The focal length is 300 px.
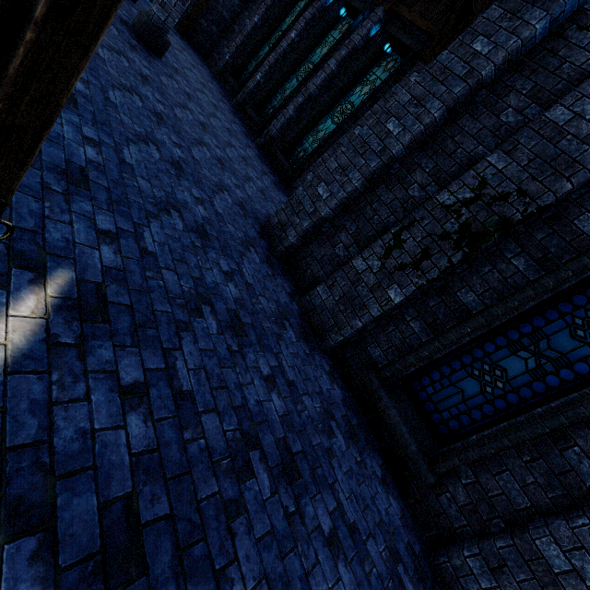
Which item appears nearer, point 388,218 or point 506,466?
point 506,466

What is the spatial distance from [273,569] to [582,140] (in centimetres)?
525

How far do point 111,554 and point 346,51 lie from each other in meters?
12.9

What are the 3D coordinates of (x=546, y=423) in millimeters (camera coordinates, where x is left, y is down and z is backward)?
(-2693, 1378, -3162)

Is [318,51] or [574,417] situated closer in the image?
[574,417]

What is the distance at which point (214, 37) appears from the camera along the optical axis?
1423cm

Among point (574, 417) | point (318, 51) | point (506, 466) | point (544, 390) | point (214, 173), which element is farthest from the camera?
point (318, 51)

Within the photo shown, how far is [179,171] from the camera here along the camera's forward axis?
4637 millimetres

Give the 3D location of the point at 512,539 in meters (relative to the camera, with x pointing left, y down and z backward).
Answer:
(-2.32, 2.62, -3.15)

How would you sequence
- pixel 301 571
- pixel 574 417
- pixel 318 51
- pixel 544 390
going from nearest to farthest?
pixel 301 571 → pixel 574 417 → pixel 544 390 → pixel 318 51

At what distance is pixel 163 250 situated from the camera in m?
3.16

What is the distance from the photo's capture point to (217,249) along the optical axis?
4078 mm

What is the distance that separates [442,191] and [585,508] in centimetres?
395

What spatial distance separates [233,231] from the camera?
4.87m

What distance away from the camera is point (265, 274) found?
484 centimetres

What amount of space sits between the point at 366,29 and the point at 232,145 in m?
6.03

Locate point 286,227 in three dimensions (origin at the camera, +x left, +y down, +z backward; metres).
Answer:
(0.17, -1.29, -5.63)

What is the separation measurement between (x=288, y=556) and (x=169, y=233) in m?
3.24

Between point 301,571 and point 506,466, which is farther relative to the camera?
point 506,466

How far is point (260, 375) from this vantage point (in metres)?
3.15

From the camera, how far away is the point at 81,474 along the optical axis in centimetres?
153

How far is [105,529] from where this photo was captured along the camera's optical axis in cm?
148

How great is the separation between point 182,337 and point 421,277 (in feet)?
10.5
